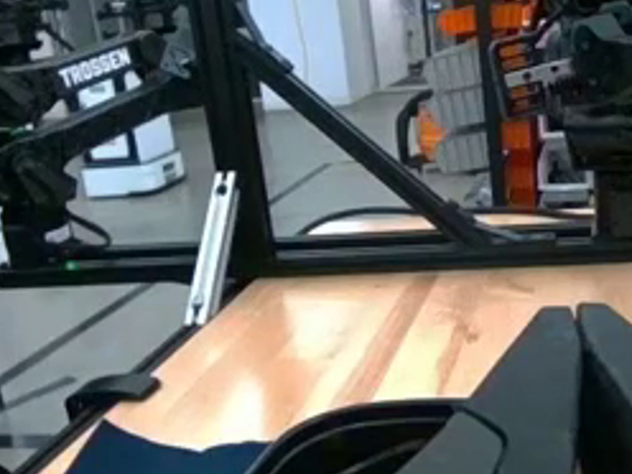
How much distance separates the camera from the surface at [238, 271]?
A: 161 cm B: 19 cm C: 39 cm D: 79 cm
D
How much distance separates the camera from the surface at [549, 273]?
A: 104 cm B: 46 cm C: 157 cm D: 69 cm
D
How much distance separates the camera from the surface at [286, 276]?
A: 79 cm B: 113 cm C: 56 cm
A
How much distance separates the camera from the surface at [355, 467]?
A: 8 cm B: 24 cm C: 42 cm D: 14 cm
C
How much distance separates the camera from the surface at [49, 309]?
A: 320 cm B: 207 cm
A
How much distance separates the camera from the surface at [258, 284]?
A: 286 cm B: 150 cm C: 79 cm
C
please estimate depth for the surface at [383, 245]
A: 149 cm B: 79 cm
B
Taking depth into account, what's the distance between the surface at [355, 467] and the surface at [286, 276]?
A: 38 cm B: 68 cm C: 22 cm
A
